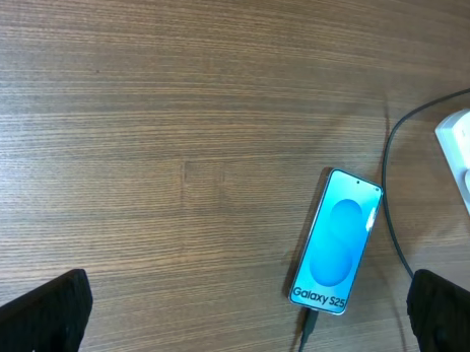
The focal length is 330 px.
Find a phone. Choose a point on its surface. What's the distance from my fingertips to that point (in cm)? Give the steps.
Where the fingertips would meet: pixel (250, 287), depth: about 9.5 cm
Phone: pixel (348, 205), depth: about 35.0 cm
Forward = object depth - fingertip depth = 35.0 - 9.5 = 25.5 cm
Right of the fingertips: about 10.2 cm
Down from the fingertips: about 0.3 cm
Straight-line distance = sqrt(forward^2 + right^2 + down^2) = sqrt(25.5^2 + 10.2^2 + 0.3^2) = 27.5 cm
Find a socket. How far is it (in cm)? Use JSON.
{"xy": [463, 132], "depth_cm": 37.5}
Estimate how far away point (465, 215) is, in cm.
41.8
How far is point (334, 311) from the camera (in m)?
0.35
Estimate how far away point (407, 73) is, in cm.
38.1
